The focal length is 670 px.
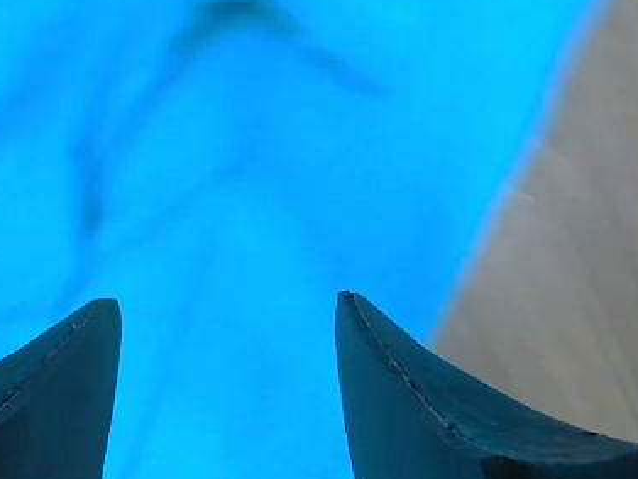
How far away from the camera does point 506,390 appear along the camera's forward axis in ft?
0.918

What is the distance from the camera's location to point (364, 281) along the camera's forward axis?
24.9cm

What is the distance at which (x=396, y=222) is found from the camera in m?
0.240

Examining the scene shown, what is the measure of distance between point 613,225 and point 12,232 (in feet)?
0.735

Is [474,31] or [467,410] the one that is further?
[474,31]

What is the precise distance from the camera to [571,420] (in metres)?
0.286

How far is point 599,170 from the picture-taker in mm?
251

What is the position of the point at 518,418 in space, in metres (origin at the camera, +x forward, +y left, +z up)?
(0.082, -0.023, -0.021)

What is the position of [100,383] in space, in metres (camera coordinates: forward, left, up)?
(0.122, 0.041, -0.027)

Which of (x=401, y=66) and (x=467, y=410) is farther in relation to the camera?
(x=401, y=66)

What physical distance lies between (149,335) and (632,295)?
0.187 m

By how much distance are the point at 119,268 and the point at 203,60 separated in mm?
86

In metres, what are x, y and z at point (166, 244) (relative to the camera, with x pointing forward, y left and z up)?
(0.245, 0.057, -0.002)

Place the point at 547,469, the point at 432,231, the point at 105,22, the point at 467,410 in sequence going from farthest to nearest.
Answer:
the point at 432,231, the point at 105,22, the point at 467,410, the point at 547,469

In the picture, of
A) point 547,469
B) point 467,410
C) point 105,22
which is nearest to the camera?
point 547,469

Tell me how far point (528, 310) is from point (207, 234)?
12.8cm

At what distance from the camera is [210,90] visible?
22.1 centimetres

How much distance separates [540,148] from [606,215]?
37 millimetres

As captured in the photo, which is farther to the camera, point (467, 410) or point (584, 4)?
point (584, 4)

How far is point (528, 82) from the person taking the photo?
0.742ft

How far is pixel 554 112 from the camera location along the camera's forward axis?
0.242 metres

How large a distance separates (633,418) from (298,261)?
6.14 inches

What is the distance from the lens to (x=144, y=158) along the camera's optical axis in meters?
0.227
